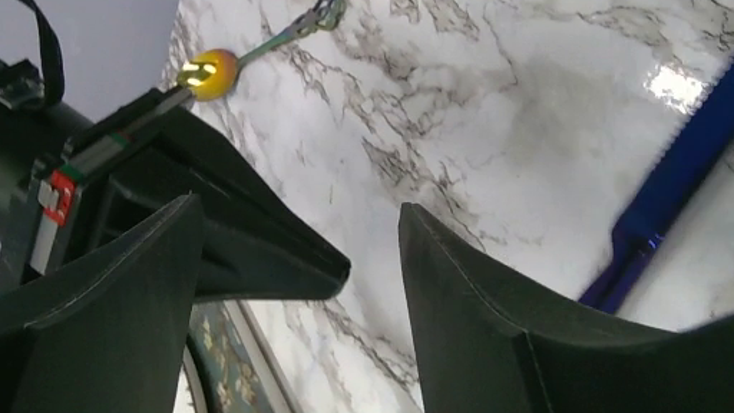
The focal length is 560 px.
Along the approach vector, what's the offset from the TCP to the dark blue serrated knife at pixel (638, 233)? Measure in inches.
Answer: 1.3 in or so.
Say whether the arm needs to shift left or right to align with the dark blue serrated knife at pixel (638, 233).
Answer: Easy: right.
